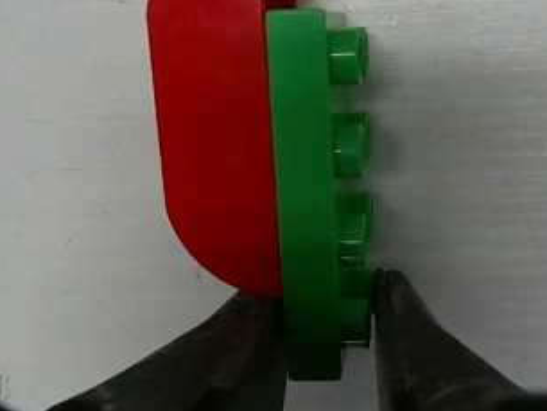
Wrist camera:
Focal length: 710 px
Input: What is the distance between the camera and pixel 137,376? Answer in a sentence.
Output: Pixel 137,376 sits about 0.091 m away.
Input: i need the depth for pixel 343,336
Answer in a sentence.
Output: That's 0.128 m.
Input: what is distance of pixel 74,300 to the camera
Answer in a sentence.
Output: It's roughly 0.166 m from the lens.
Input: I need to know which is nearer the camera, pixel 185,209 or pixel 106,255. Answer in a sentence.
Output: The nearer one is pixel 185,209.
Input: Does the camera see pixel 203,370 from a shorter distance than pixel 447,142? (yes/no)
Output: yes
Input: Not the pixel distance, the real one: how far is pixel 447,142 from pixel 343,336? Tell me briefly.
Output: 0.045 m
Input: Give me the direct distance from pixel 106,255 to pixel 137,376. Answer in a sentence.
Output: The distance is about 0.074 m.
